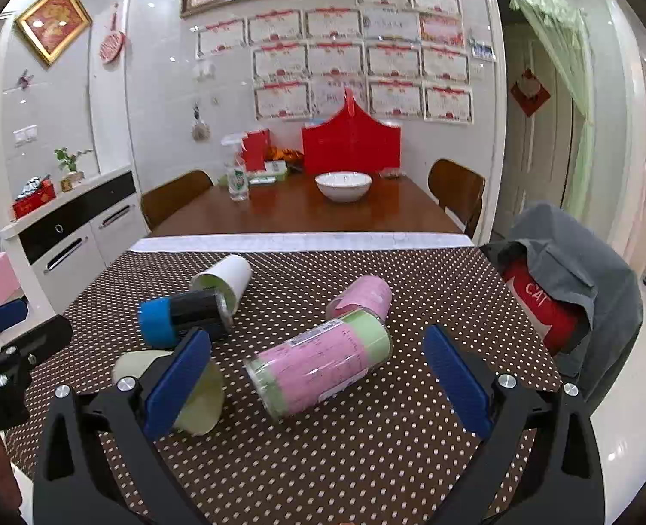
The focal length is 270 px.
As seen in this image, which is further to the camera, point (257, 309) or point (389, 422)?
point (257, 309)

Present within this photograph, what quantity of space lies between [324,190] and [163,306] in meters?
0.58

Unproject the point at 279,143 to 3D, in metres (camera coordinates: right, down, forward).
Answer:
(-0.214, -0.584, 1.202)

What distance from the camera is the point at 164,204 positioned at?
2.705ft

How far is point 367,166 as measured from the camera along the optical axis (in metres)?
1.06

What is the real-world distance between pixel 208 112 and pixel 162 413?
4.703 ft

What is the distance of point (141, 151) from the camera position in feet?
3.97

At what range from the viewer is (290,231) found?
588 mm

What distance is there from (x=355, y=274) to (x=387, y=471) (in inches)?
12.21

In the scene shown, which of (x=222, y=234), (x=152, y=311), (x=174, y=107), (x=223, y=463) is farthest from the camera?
(x=174, y=107)

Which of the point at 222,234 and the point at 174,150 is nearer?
the point at 222,234

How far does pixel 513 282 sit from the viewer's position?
1.828ft

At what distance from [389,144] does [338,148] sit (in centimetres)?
21.6

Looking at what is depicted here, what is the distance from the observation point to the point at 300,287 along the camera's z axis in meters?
0.41

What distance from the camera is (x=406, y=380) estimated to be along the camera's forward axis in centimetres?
25.9

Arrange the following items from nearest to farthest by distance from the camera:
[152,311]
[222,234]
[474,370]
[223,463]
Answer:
[474,370] < [223,463] < [152,311] < [222,234]

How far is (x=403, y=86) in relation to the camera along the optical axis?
3.358 feet

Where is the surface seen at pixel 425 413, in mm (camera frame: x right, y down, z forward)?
(103, 152, 221)

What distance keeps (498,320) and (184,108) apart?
1.55 m

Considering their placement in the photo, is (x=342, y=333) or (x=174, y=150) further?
(x=174, y=150)

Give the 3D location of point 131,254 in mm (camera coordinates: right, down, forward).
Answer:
(-468, -14, 524)

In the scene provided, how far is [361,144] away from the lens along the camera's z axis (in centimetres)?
100.5

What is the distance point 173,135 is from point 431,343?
1557mm
